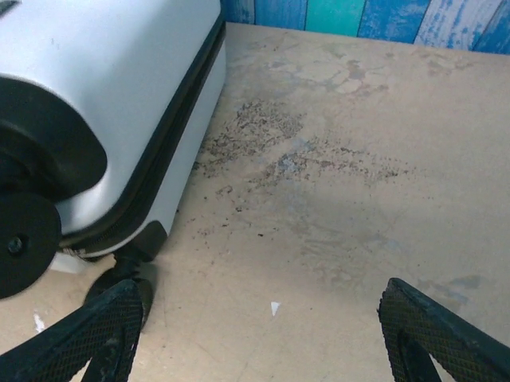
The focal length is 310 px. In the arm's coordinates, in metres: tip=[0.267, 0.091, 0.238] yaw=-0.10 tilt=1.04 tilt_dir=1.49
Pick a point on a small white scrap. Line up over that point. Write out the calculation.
Small white scrap: pixel (274, 307)
Where the gripper would land: (269, 352)
Offset right in the image: about 0.006 m
Offset up in the image: about 0.041 m
Image right, in the arm's axes = (cos(yaw), sin(yaw)) = (cos(-0.10), sin(-0.10)) = (0.995, -0.100)
Image up, in the arm's axes = (-sin(yaw), cos(yaw)) = (0.100, 0.995)
Move = offset right * image right + offset up * image up = 0.006 * (0.995, -0.100) + 0.041 * (0.100, 0.995) = (0.010, 0.040) m
Goal = tip + move = (0.267, 0.091) + (0.010, 0.040) = (0.277, 0.131) m
Distance to move = sqrt(0.010^2 + 0.040^2) = 0.041 m
Lined up already (within 0.02 m)? 0.041 >= 0.02, so no
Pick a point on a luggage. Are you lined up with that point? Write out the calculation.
Luggage: pixel (103, 79)
Where the gripper would land: (269, 352)
Offset right in the image: about -0.100 m
Offset up in the image: about 0.141 m
Image right, in the arm's axes = (cos(yaw), sin(yaw)) = (cos(-0.10), sin(-0.10)) = (0.995, -0.100)
Image up, in the arm's axes = (-sin(yaw), cos(yaw)) = (0.100, 0.995)
Move = offset right * image right + offset up * image up = -0.100 * (0.995, -0.100) + 0.141 * (0.100, 0.995) = (-0.085, 0.150) m
Goal = tip + move = (0.267, 0.091) + (-0.085, 0.150) = (0.182, 0.241) m
Distance to move = sqrt((-0.085)^2 + 0.150^2) = 0.172 m
Lined up (within 0.02 m)? 0.172 >= 0.02, so no
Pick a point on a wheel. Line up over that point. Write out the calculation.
Wheel: pixel (24, 238)
Where the gripper would land: (269, 352)
Offset right in the image: about -0.124 m
Offset up in the image: about 0.040 m
Image right, in the arm's axes = (cos(yaw), sin(yaw)) = (cos(-0.10), sin(-0.10)) = (0.995, -0.100)
Image up, in the arm's axes = (-sin(yaw), cos(yaw)) = (0.100, 0.995)
Move = offset right * image right + offset up * image up = -0.124 * (0.995, -0.100) + 0.040 * (0.100, 0.995) = (-0.119, 0.052) m
Goal = tip + move = (0.267, 0.091) + (-0.119, 0.052) = (0.148, 0.143) m
Distance to move = sqrt((-0.119)^2 + 0.052^2) = 0.130 m
Lined up already (within 0.02 m)? 0.130 >= 0.02, so no
